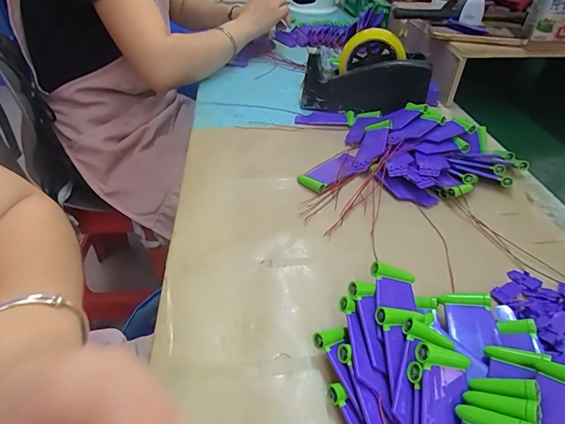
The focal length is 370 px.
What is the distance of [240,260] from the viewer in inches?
14.24

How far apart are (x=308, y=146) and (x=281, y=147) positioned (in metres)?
0.038

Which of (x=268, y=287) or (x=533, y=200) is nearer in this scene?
(x=268, y=287)

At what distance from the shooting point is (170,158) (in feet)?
2.713

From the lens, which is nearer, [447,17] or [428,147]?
[428,147]

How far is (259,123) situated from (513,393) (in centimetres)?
46.5

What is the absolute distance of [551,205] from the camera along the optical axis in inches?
16.85

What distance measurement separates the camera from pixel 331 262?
1.176 ft

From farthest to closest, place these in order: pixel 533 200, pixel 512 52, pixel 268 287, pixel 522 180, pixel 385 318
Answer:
pixel 512 52
pixel 522 180
pixel 533 200
pixel 268 287
pixel 385 318

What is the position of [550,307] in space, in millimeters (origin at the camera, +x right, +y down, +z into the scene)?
(218, 77, 304)

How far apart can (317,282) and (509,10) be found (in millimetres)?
663

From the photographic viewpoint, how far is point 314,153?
1.686ft

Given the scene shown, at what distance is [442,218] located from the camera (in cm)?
40.9

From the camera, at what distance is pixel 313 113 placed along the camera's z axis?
1.969 feet

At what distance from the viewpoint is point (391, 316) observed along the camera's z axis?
25.9 centimetres

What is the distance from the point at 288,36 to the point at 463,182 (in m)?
0.628

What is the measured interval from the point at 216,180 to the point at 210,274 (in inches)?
5.80

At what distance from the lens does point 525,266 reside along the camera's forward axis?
356mm

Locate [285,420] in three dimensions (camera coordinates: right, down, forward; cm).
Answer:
(0.2, 13.9, 25.0)

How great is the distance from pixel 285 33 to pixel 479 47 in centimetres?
46.7

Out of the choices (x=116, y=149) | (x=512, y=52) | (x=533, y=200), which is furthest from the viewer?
(x=116, y=149)

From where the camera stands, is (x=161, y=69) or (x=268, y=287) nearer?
(x=268, y=287)

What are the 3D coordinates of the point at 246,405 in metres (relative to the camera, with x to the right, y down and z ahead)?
(-0.025, 0.132, 0.255)
